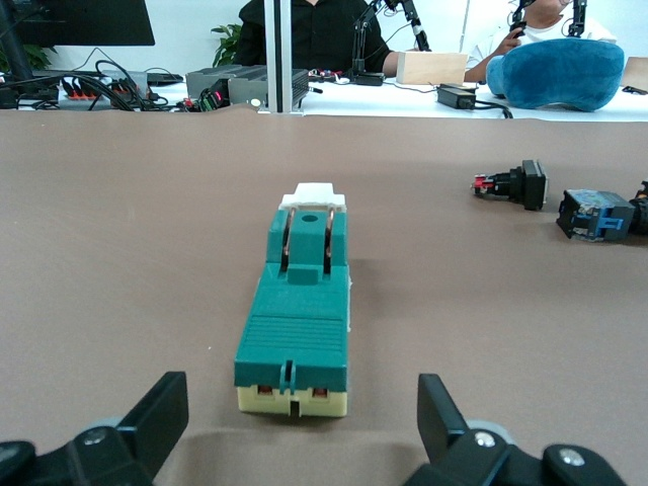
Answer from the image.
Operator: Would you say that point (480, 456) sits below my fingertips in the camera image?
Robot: yes
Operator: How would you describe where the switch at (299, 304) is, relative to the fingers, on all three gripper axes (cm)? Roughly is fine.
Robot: left 0 / up 4 / forward 1
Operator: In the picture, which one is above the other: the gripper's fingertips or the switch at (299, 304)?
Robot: the switch at (299, 304)
